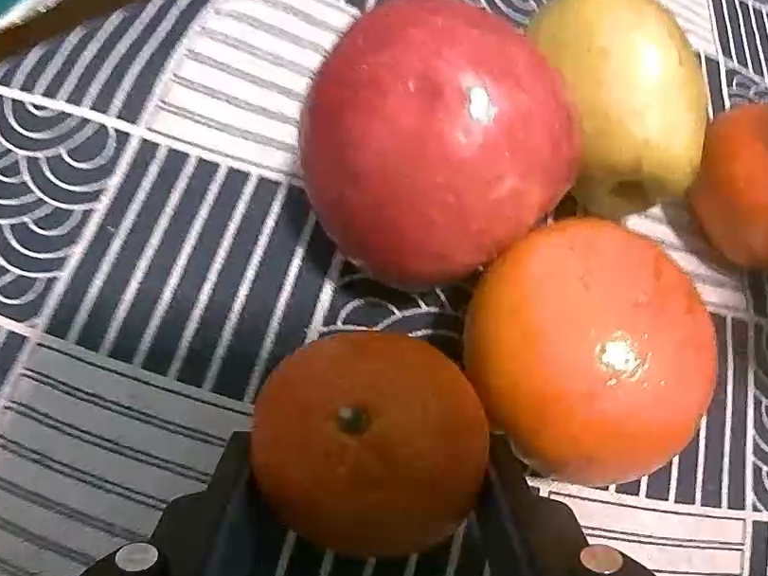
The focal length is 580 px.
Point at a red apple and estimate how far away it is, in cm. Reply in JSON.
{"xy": [439, 130], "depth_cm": 11.4}
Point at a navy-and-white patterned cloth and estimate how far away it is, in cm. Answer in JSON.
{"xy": [8, 335], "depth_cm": 14.1}
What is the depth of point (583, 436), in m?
0.114
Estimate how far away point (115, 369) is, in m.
0.145
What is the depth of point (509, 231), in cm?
12.5
